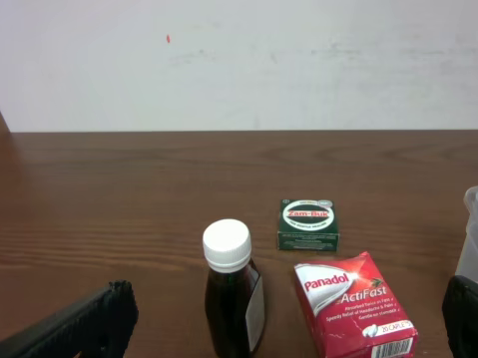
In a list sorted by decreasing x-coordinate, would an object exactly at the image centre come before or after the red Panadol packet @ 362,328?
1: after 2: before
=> 1
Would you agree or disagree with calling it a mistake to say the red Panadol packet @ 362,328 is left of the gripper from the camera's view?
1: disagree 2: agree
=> 2
